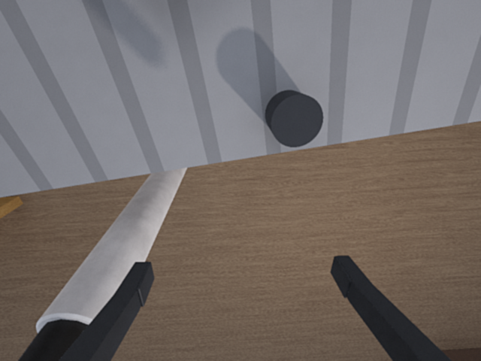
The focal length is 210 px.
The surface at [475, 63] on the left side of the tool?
no
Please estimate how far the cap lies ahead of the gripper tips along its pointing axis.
approximately 5.5 centimeters
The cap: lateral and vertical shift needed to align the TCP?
3.7 centimeters to the right; 7.6 centimeters up
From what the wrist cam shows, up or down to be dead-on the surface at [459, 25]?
up
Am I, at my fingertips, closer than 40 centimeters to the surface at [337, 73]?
yes
